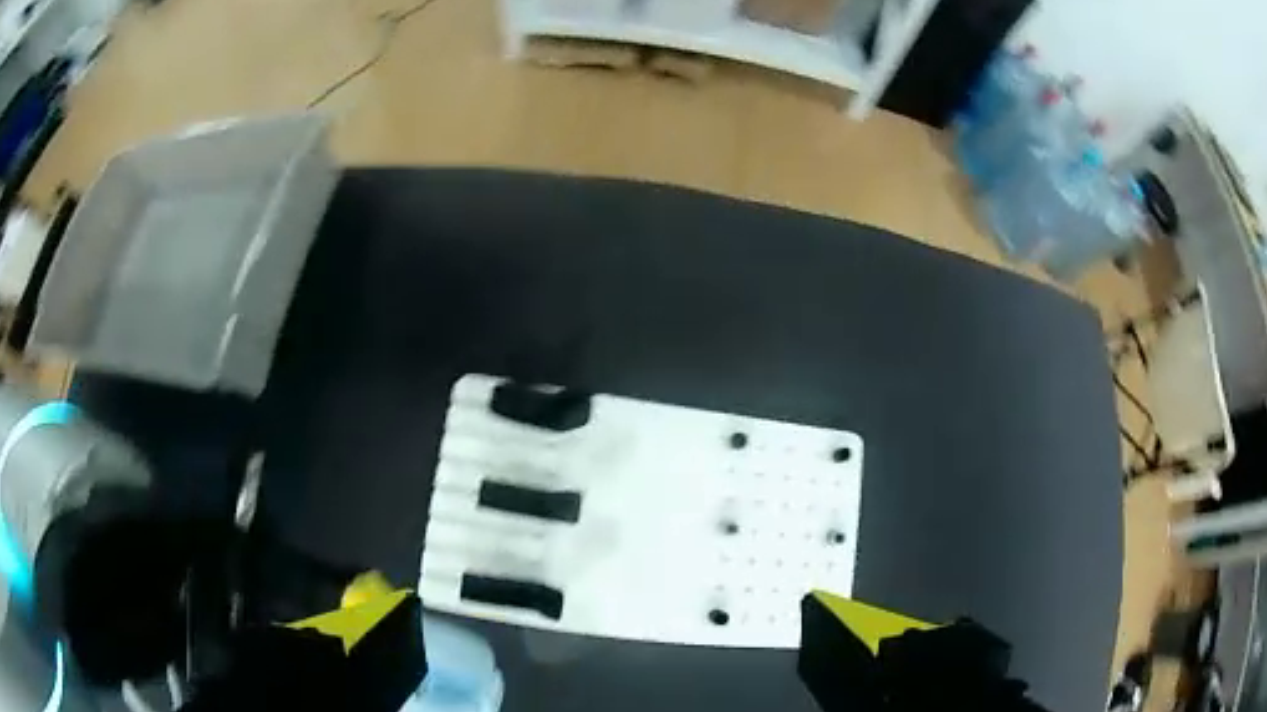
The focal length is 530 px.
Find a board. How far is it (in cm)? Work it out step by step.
Pixel: (690, 536)
Edge pixels: (625, 638), (662, 405)
Size in the image = sqrt((662 - 625)^2 + (638 - 405)^2) = 236 px
Real size: about 15.9 cm
Distance = focal length * real size / size in the image = 530 * 15.9 / 236 = 35.7 cm
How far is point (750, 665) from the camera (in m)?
0.328
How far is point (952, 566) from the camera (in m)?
0.356
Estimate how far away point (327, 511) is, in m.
0.330
